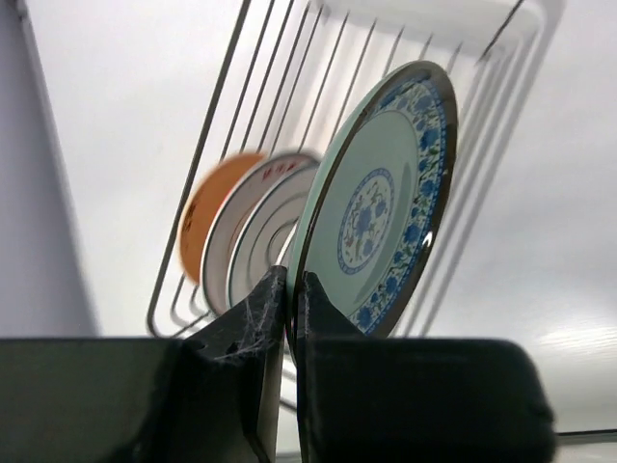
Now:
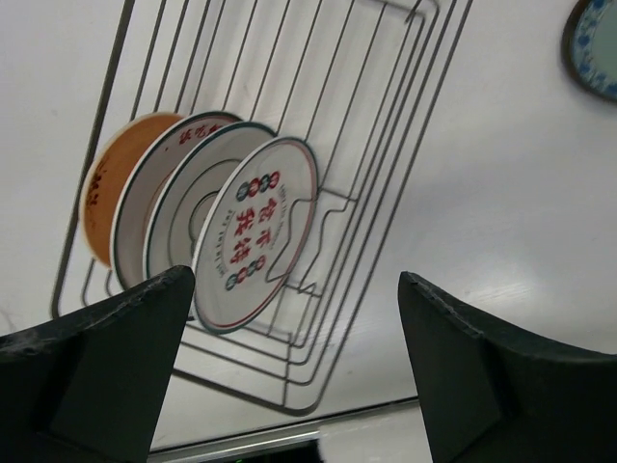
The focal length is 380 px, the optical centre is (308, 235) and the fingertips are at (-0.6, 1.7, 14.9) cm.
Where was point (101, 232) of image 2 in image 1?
[192, 253]
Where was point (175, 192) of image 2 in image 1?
[258, 221]
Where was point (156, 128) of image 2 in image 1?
[241, 168]
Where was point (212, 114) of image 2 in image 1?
[290, 155]
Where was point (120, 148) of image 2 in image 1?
[211, 185]
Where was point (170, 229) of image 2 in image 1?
[250, 253]
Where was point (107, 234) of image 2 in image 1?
[198, 253]
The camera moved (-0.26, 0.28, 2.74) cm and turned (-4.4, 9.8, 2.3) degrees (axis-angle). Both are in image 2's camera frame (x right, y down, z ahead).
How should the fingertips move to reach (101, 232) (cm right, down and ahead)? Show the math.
Match in image 1: (192, 253)
Lens distortion: too large to triangulate
Depth ≈ 30.5 cm
Right of the camera ≈ -16.8 cm
Down from the camera ≈ -0.2 cm
Offset = (right, down, depth) − fingertips = (-16.8, -0.2, 30.5) − (-0.6, 1.7, 14.9) = (-16.2, -1.9, 15.6) cm
If I closed now, would that point be between the fingertips? no
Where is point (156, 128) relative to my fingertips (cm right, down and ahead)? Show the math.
Match in image 1: (241, 168)
Lens distortion: small, but the point shifts too little to triangulate reliably
Depth ≈ 30.9 cm
Right of the camera = (x − centre x) × depth / focal length = (156 − 308) × 30.9 / 380 = -12.4 cm
Down from the camera = (y − centre y) × depth / focal length = (128 − 235) × 30.9 / 380 = -8.7 cm
Offset = (right, down, depth) − fingertips = (-12.4, -8.7, 30.9) − (-0.6, 1.7, 14.9) = (-11.8, -10.4, 16.0) cm
If I closed now, would that point be between the fingertips? no
